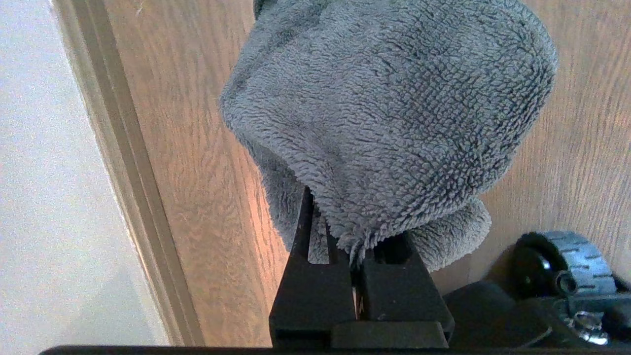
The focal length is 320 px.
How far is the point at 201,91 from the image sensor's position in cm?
44.5

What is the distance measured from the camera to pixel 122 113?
43.6 centimetres

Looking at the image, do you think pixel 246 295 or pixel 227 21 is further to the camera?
pixel 246 295

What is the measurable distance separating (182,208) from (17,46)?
28.2 cm

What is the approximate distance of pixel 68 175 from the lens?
37.4 cm

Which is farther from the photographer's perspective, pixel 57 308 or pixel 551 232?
pixel 551 232

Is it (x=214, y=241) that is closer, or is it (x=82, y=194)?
(x=82, y=194)

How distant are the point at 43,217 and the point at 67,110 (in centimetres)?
12.4

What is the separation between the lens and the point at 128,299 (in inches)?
18.61

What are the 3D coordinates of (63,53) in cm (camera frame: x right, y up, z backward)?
(-28.8, 14.6, -36.2)

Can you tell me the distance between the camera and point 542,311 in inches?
13.01

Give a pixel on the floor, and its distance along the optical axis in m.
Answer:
[192,162], 0.488 m

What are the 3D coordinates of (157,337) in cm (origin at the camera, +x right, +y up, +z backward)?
(-26.8, -26.3, -53.7)

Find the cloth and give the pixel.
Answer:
(389,113)

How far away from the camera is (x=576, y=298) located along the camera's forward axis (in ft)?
1.181

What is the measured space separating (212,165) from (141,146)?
10.5 centimetres

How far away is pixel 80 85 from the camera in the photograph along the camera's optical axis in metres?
0.382

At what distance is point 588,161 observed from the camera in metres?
0.486

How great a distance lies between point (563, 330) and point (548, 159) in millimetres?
269
